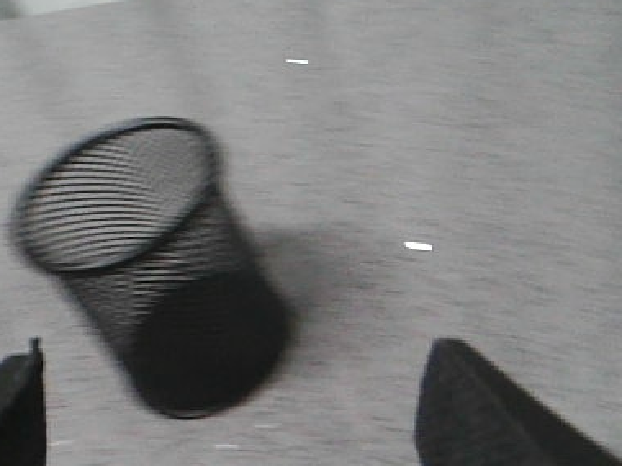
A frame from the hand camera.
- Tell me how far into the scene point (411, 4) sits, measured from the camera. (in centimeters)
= 54
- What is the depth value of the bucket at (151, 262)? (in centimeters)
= 28
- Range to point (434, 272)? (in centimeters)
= 36
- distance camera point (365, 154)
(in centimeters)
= 44
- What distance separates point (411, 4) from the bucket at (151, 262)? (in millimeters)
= 330
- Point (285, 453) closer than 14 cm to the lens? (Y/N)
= N
